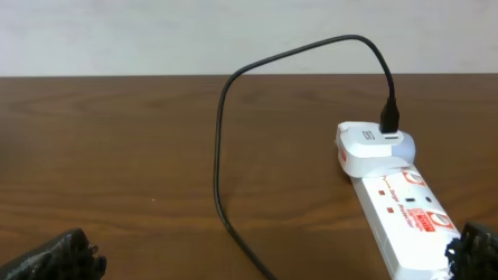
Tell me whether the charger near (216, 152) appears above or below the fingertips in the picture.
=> above
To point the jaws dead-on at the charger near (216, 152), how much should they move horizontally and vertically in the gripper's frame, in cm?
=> left by 5.8 cm, down by 12.3 cm
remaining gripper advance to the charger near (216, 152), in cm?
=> around 28.7 cm
